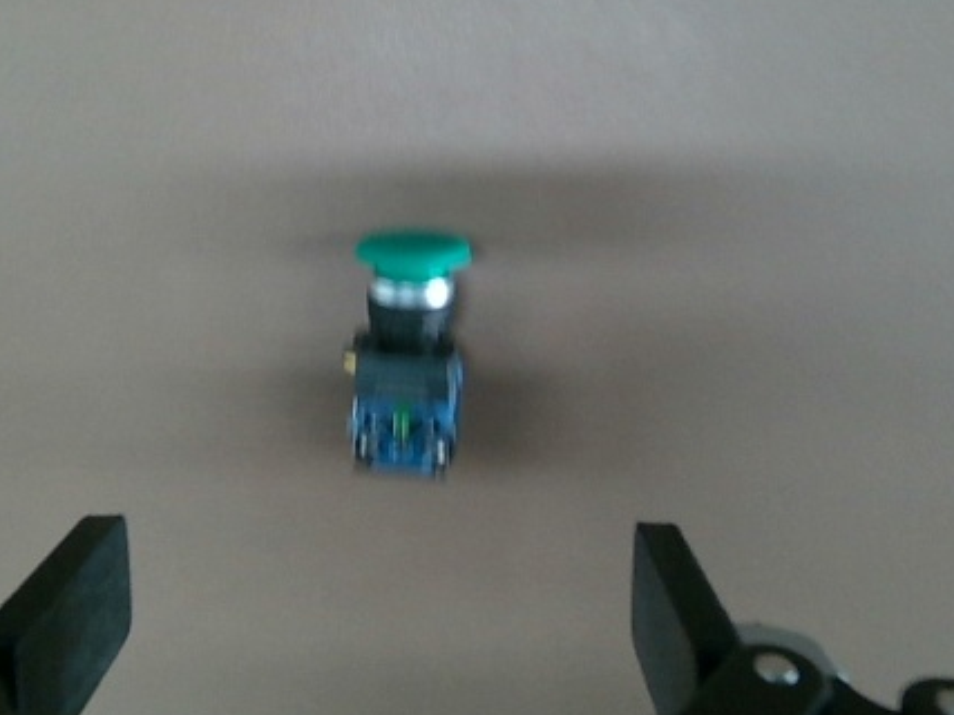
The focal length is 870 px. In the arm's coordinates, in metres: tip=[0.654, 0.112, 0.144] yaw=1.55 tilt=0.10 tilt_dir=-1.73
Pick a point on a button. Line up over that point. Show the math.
Button: pixel (405, 347)
Where the gripper would land: (445, 373)
Error right in the image: about -0.013 m
Error up in the image: about 0.008 m
Image right, in the arm's axes = (cos(yaw), sin(yaw)) = (cos(1.55), sin(1.55)) = (0.021, 1.000)
Image up, in the arm's axes = (-sin(yaw), cos(yaw)) = (-1.000, 0.021)
Move = error right * image right + error up * image up = -0.013 * (0.021, 1.000) + 0.008 * (-1.000, 0.021) = (-0.008, -0.013) m
Target = tip + move = (0.654, 0.112) + (-0.008, -0.013) = (0.646, 0.099) m
Length of the move = sqrt((-0.008)^2 + (-0.013)^2) = 0.015 m
Lined up to begin with (within 0.02 m)? 0.015 < 0.02, so yes
